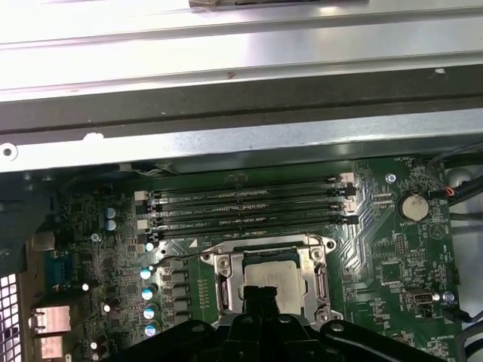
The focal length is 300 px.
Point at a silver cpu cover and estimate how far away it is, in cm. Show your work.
Location: (289, 263)
Opposite edges: (216, 287), (326, 278)
Apparent size = sqrt((326 - 216)**2 + (287 - 278)**2) = 110 px
Real size ~ 8.2 cm
Distance from the camera = focal length * real size / apparent size = 300 * 8.2 / 110 = 22.4 cm
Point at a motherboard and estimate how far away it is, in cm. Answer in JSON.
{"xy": [391, 271], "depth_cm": 22.8}
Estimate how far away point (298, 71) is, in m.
0.258
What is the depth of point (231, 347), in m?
0.092
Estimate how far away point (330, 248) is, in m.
0.227
